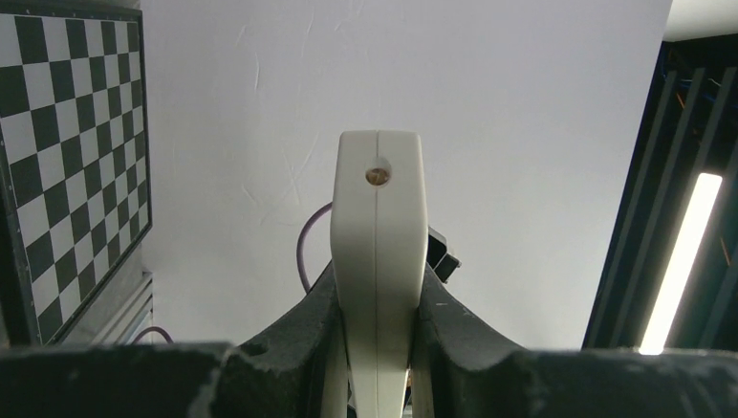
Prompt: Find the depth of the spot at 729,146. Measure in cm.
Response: roughly 208.4 cm

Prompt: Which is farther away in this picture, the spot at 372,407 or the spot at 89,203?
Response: the spot at 89,203

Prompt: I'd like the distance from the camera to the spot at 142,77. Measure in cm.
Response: roughly 58.1 cm

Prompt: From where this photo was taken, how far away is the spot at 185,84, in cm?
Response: roughly 67.2 cm

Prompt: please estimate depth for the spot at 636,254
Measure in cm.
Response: roughly 268.1 cm

